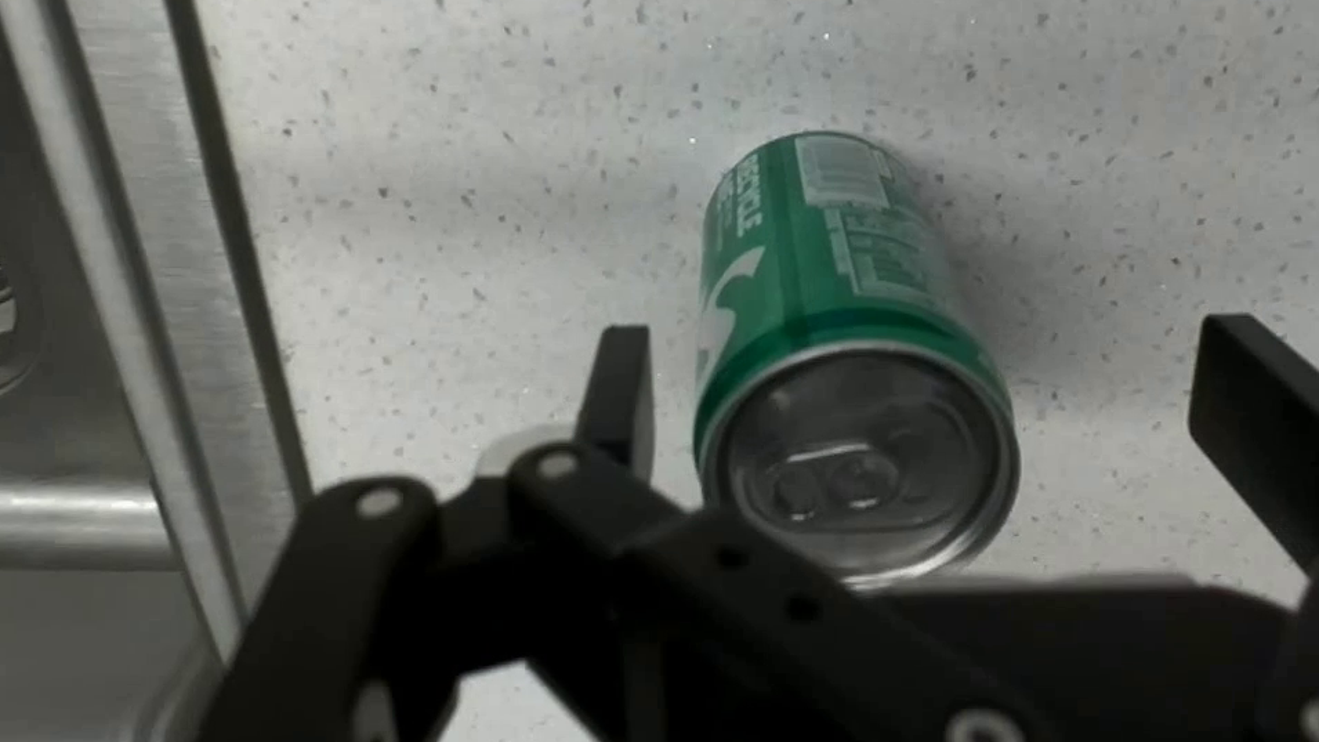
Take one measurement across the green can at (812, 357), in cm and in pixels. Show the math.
Physical size ≈ 5.1 cm
Edge pixels: (696, 357), (992, 357)
Size in pixels = 992 - 696 = 296 px
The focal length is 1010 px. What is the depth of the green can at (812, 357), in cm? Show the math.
Depth = focal length * physical size / size in pixels = 1010 * 5.1 / 296 = 17.4 cm
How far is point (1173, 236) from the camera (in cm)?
26.5
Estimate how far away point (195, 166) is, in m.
0.26
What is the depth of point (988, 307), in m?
0.28
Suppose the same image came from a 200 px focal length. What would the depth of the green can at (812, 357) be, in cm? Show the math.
Depth = focal length * physical size / size in pixels = 200 * 5.1 / 296 = 3.4 cm
